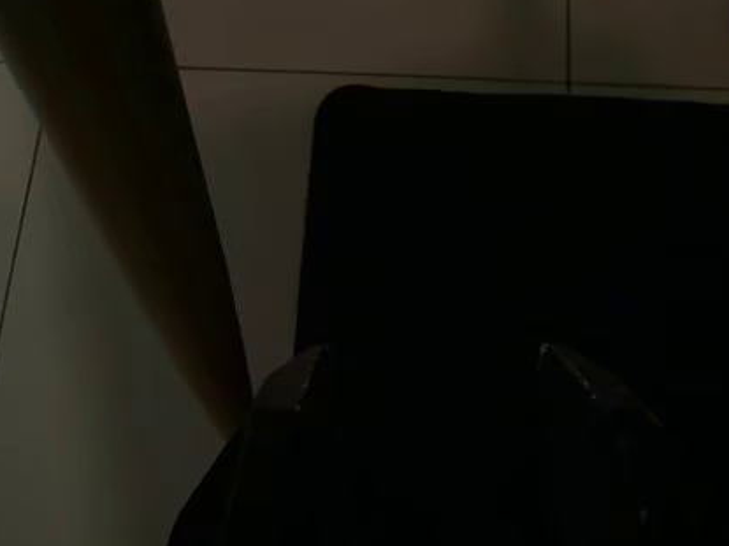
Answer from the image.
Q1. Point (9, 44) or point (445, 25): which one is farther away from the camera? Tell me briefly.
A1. The more distant is point (445, 25).

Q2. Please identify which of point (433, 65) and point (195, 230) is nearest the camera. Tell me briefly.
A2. Pretty sure it's point (195, 230).

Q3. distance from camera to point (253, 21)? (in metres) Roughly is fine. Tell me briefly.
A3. Approximately 0.85 m.

